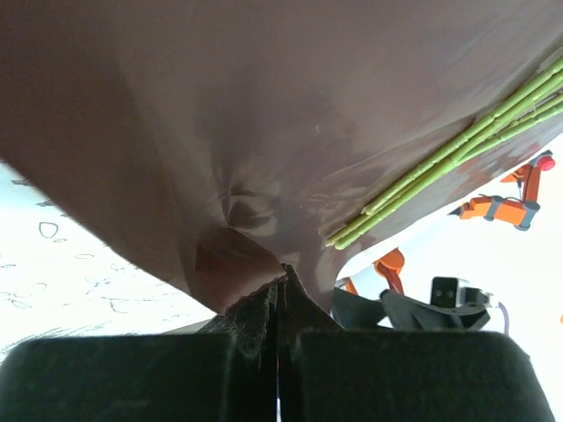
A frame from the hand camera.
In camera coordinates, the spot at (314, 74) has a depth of 9.1 cm.
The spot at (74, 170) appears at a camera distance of 7.4 cm.
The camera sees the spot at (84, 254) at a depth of 10.6 cm.
